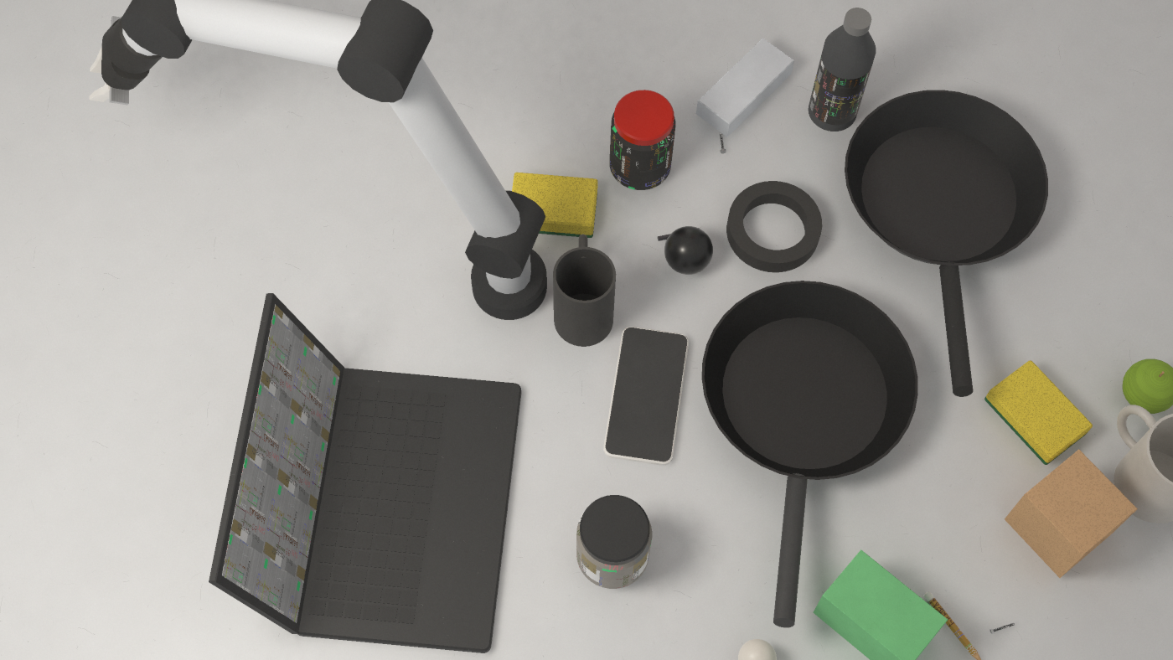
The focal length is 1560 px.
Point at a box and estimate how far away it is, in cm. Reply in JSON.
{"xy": [1069, 513], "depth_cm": 162.1}
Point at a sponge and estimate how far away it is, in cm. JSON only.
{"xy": [561, 202], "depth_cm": 183.3}
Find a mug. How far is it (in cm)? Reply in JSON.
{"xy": [1141, 468], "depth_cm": 164.4}
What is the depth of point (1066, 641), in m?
1.650
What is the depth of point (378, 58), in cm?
141.0
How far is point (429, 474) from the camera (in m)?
1.708
